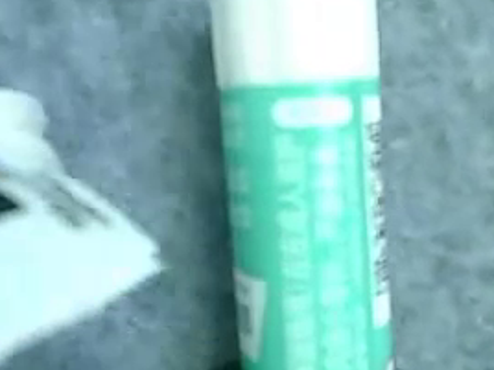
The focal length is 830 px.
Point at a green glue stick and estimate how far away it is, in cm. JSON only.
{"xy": [294, 30], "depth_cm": 9.5}
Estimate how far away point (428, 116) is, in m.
0.110
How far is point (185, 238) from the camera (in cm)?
11.4
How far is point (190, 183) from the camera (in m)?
0.112
